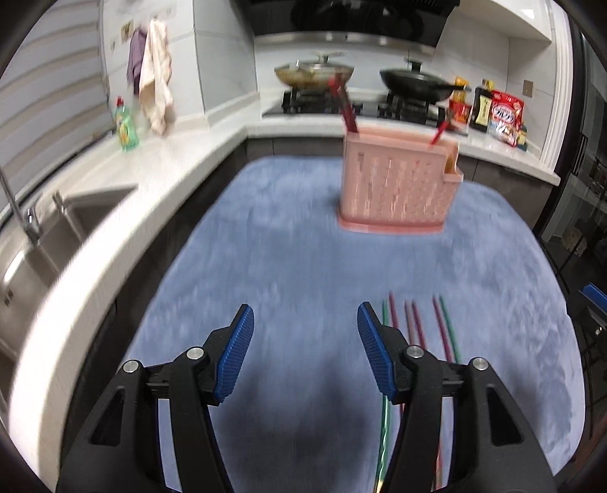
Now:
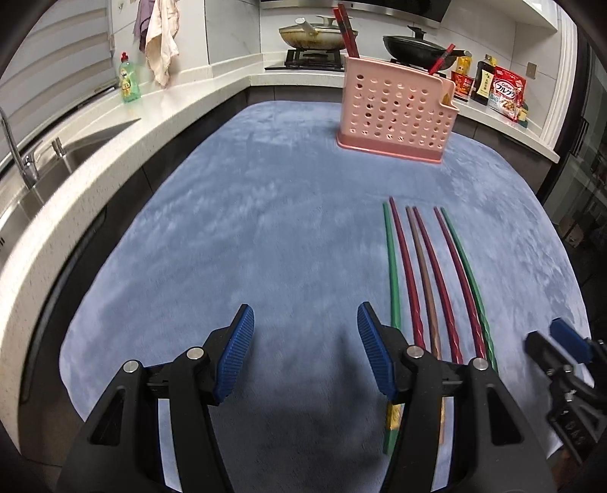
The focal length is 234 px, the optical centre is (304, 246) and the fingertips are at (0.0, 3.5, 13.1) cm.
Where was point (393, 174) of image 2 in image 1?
[394, 258]
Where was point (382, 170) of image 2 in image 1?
[383, 256]
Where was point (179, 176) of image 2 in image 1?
[183, 267]
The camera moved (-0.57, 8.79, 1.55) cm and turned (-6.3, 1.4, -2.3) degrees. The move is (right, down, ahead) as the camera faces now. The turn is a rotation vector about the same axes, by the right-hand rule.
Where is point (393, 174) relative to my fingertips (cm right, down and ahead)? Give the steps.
In image 1: (394, 258)
Lens distortion: too large to triangulate
Depth ≈ 29.5 cm
Right of the camera ≈ 12.4 cm
Down from the camera ≈ -9.9 cm
Offset = (right, down, depth) - fingertips = (12.4, -9.9, 29.5) - (0.0, 3.5, 13.1) = (12.4, -13.4, 16.4) cm
Would the fingertips close on that exact spot? no
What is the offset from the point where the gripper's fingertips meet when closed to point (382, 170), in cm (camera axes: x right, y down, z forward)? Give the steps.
In image 1: (383, 256)
Lens distortion: too large to triangulate
Depth ≈ 29.9 cm
Right of the camera ≈ 10.9 cm
Down from the camera ≈ -10.4 cm
Offset = (right, down, depth) - fingertips = (10.9, -10.4, 29.9) - (0.0, 3.5, 13.1) = (10.9, -13.9, 16.8) cm
Would the fingertips close on that exact spot? no
